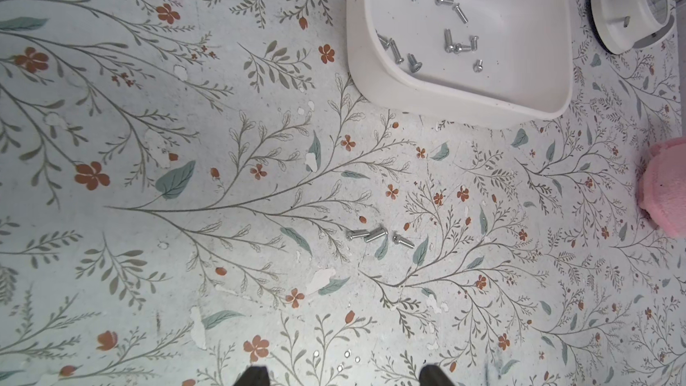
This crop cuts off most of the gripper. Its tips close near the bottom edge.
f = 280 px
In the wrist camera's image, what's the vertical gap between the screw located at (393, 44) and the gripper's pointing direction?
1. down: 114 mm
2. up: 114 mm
2
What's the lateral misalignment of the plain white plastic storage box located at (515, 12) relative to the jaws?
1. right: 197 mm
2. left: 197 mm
1
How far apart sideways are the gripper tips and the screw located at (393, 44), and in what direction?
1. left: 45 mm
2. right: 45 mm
2
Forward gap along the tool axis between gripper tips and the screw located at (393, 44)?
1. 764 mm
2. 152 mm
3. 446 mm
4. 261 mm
4
